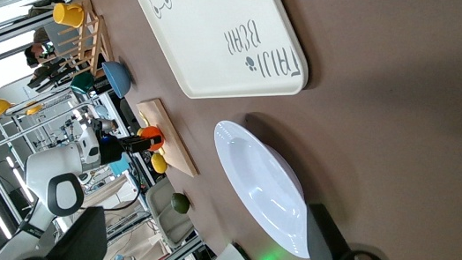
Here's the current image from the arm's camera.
- Tell me the distance from the viewpoint to the plate at pixel (267, 194). (Unit: cm) Return JSON.
- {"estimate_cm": 53.3}
- sideways offset the plate at pixel (267, 194) vs gripper
(Unit: cm) Return JSON. Count right as positive.
- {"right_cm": 7.3}
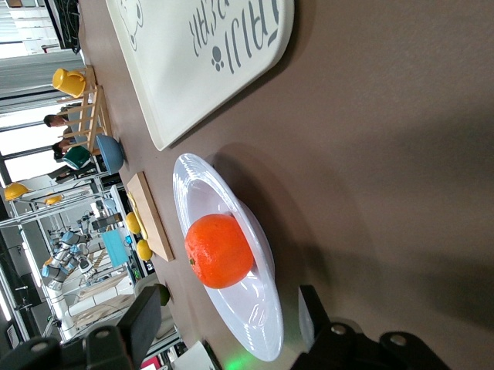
- Tell me the distance from the viewpoint to the plate at pixel (247, 309). (Unit: cm) Return JSON.
- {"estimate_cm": 32.2}
- sideways offset the plate at pixel (247, 309) vs gripper
(Unit: cm) Return JSON. Positive means right.
- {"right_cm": 1.1}
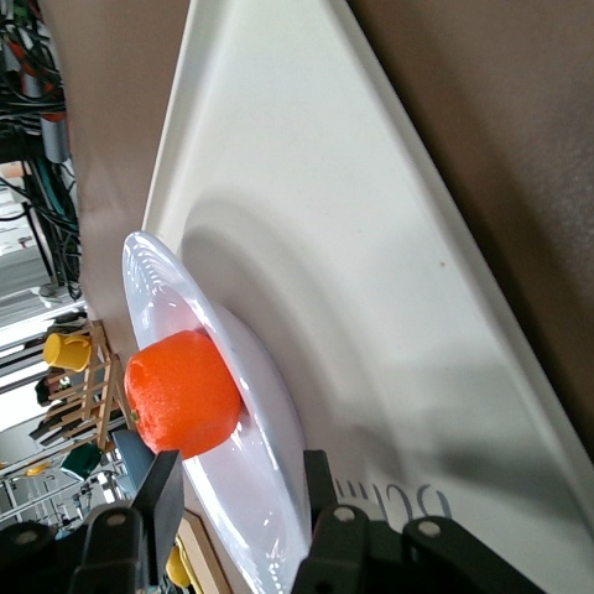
- Tell me the distance from the viewpoint to the orange. (Unit: cm) Return JSON.
- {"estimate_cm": 23.0}
- sideways offset the orange vs gripper
(Unit: cm) Return JSON. Count right as positive.
- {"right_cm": -3.2}
